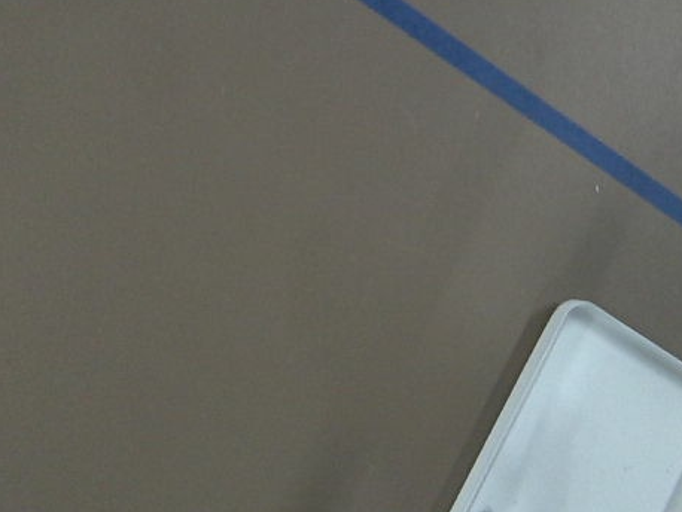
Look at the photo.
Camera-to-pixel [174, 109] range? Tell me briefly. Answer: Roughly 24.8 cm.
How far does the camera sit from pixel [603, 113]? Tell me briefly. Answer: Depth: 29.1 cm.
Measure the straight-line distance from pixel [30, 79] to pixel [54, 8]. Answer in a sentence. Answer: I'd say 2.5 cm.
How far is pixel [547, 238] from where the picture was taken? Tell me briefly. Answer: 28.9 cm from the camera.
